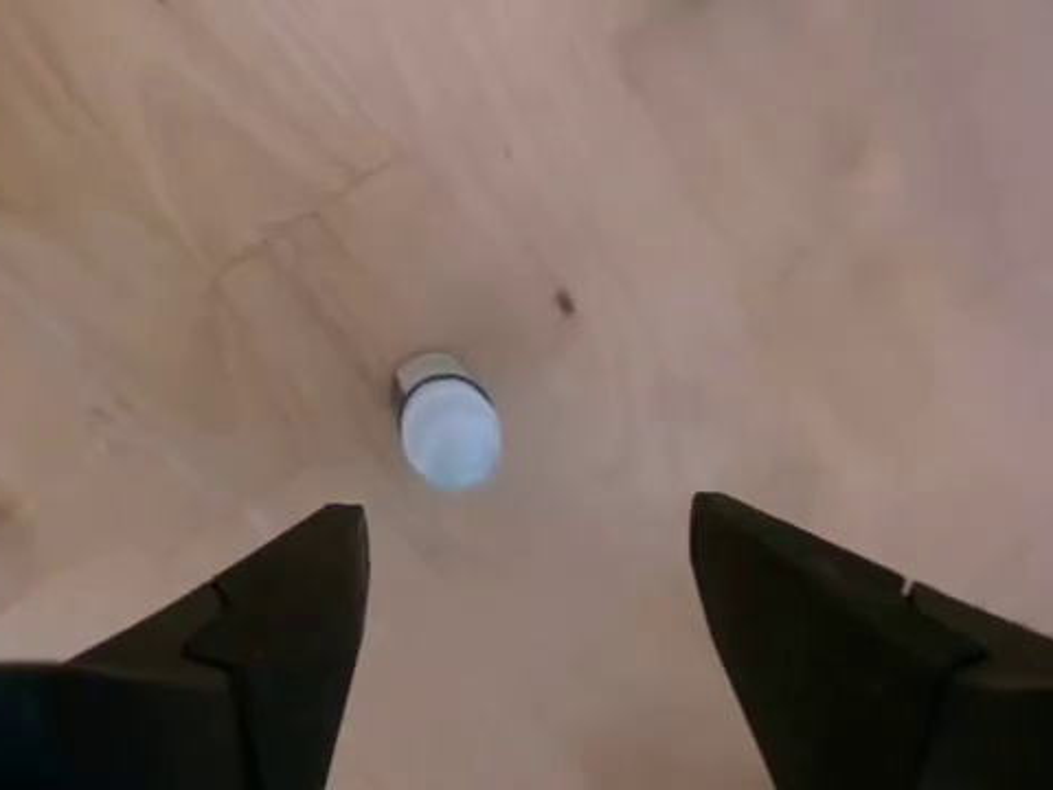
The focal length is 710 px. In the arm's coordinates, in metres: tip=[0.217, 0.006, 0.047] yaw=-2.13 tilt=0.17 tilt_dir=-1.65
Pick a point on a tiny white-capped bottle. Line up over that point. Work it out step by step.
Tiny white-capped bottle: at (448, 422)
Going straight down, the gripper lands at: (512, 480)
Error right in the picture ≈ -0.011 m
Error up in the picture ≈ 0.011 m
Picture right, in the arm's axes = (cos(yaw), sin(yaw)) = (cos(-2.13), sin(-2.13)) = (-0.531, -0.848)
Picture up, in the arm's axes = (-sin(yaw), cos(yaw)) = (0.848, -0.531)
Move = error right × picture right + error up × picture up = -0.011 × (-0.531, -0.848) + 0.011 × (0.848, -0.531) = (0.015, 0.003) m
New position = tip + move = (0.217, 0.006) + (0.015, 0.003) = (0.232, 0.009) m
Length of the move = √(0.015² + 0.003²) = 0.015 m
Lined up before the move (within 0.02 m)? 0.015 < 0.02, so yes
